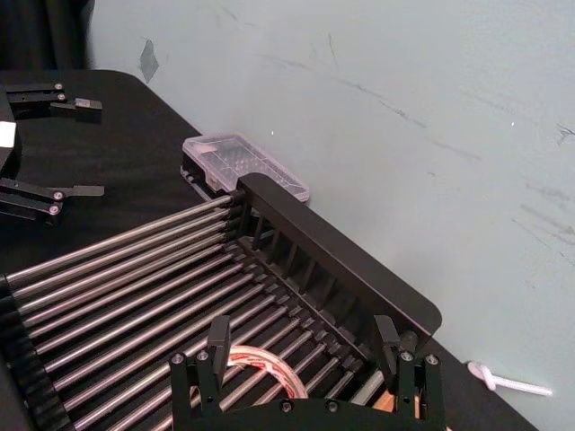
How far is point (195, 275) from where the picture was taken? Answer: 33.4cm.
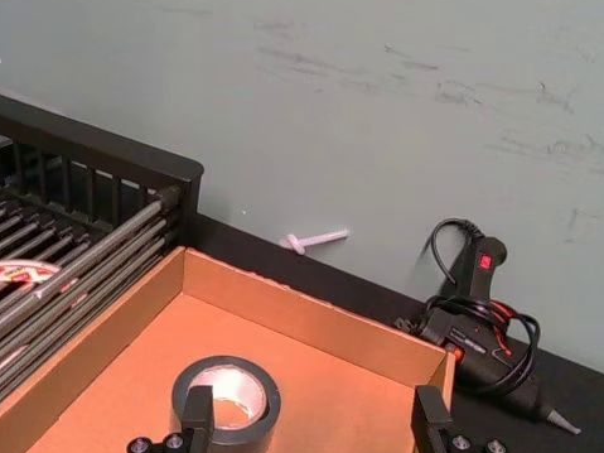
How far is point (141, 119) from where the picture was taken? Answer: 46.5cm.
